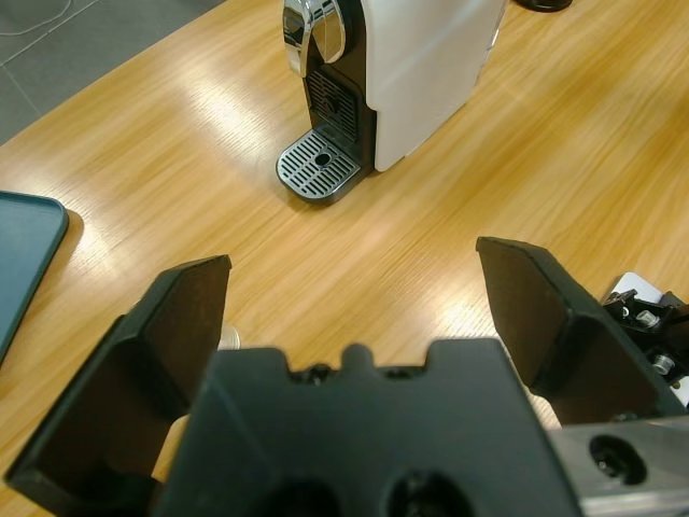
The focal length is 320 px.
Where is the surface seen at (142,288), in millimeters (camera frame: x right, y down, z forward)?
(-226, 10, 346)

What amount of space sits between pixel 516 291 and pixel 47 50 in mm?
2570

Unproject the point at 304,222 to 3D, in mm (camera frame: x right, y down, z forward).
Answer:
(-55, -66, 371)

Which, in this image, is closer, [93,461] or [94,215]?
[93,461]

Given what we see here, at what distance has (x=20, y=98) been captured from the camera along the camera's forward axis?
4.880 feet

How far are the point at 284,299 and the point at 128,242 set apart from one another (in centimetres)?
19.7

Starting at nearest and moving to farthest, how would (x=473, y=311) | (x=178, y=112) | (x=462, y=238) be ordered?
1. (x=473, y=311)
2. (x=462, y=238)
3. (x=178, y=112)

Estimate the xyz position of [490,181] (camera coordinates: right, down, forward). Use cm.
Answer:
(16.7, -11.7, 38.4)

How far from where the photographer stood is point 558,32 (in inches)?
18.54

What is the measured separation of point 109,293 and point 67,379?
0.303 ft

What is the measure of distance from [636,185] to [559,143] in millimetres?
102

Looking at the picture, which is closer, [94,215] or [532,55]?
[94,215]

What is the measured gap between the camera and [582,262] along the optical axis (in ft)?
1.136

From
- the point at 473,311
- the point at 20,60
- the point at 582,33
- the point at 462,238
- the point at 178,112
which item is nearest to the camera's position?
the point at 473,311

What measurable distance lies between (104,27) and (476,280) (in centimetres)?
239.8

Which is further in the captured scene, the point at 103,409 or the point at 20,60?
the point at 20,60

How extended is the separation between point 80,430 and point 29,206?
1.582ft

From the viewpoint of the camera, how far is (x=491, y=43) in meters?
0.378

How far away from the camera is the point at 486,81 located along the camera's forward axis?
439 mm

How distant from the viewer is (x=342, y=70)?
0.271 metres

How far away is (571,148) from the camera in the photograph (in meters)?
0.398

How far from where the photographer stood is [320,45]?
0.825ft

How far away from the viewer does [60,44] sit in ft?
5.348
